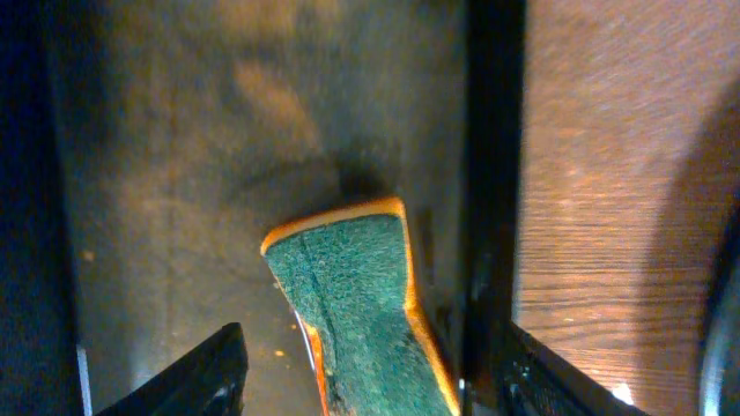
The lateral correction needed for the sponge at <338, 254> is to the left.
